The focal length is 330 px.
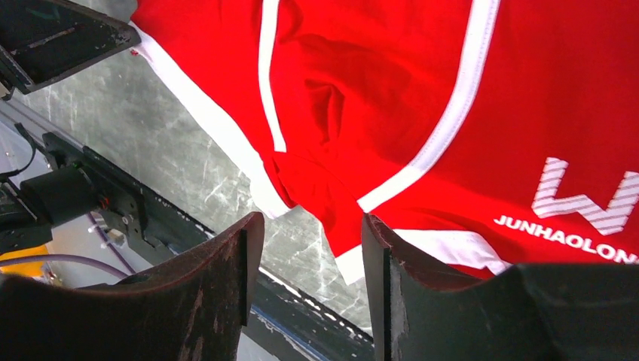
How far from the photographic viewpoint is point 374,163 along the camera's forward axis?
0.186 m

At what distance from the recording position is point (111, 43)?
0.240 m

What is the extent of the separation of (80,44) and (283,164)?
16.8cm

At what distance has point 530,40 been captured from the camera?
0.427 feet

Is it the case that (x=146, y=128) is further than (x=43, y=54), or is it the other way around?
(x=146, y=128)

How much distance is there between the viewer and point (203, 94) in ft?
0.810

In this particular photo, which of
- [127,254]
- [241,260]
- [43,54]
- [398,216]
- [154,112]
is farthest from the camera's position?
[127,254]

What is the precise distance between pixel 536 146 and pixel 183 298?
0.151m

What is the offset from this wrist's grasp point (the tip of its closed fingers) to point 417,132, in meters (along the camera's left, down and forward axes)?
(-0.052, -0.042, 0.015)

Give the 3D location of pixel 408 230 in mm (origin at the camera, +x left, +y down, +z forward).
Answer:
(-49, 30, 192)

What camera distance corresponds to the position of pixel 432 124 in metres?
0.160

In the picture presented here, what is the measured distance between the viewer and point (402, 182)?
183mm

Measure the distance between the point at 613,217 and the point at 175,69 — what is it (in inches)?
11.14

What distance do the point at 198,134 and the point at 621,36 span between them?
26.7 centimetres

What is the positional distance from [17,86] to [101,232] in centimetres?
32.2

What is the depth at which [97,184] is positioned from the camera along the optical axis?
0.397 m

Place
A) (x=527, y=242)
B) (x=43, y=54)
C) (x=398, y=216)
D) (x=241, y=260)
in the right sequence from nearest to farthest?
(x=241, y=260), (x=527, y=242), (x=398, y=216), (x=43, y=54)

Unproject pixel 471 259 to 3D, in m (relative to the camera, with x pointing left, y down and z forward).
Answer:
(-0.077, 0.043, 0.172)

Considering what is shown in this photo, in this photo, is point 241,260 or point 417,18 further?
point 417,18

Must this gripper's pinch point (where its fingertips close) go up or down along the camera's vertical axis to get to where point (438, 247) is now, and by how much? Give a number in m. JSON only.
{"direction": "down", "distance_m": 0.019}

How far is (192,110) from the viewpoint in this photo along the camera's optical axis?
263 millimetres

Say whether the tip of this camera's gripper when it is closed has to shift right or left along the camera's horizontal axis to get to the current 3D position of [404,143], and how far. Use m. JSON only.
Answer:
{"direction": "right", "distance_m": 0.047}

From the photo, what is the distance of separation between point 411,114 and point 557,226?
8.7cm

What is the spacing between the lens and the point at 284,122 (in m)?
0.212

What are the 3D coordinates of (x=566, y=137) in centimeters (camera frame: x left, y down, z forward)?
(-10.3, -1.8, 13.8)

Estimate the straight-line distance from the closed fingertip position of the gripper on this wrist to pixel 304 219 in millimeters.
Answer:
101

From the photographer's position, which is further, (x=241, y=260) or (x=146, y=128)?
(x=146, y=128)
